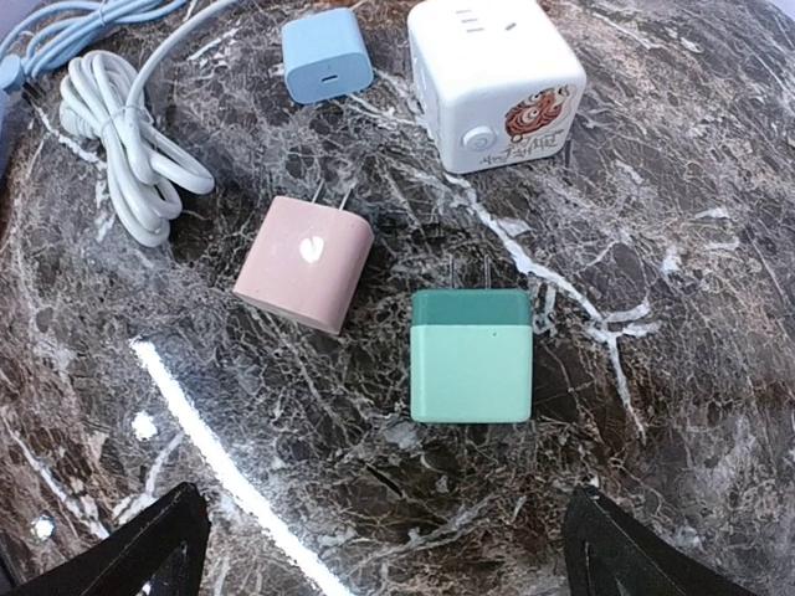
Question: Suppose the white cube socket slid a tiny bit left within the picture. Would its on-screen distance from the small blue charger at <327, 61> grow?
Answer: No.

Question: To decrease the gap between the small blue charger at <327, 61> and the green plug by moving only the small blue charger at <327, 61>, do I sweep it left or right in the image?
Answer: Right.

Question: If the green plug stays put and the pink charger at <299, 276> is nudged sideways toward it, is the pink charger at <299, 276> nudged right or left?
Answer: Right.

